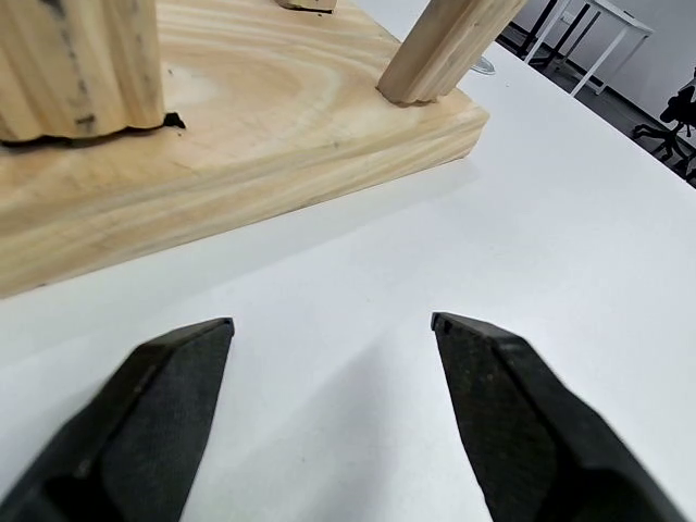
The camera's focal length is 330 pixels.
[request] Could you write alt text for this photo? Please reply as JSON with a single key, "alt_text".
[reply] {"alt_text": "Black gripper fingers above a white table, facing a light wooden board with upright wooden pieces on it."}
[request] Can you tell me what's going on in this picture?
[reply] Two dark gripper fingers reach over a white tabletop towards a pale wooden board with wooden posts standing on it, with a white table and a black wheeled chair in the background.
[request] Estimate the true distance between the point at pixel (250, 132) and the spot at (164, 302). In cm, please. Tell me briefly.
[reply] My estimate is 7.0cm.
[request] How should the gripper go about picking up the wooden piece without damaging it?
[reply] Grip it gently by a solid part and lift slowly, keeping it level so the parts standing on it aren't knocked.
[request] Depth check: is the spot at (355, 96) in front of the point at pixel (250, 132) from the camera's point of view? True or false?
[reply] False.
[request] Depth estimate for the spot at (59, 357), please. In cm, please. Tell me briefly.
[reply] The depth is 9.2cm.
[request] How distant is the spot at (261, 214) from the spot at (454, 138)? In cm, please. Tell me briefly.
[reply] It comes to 13.1cm.
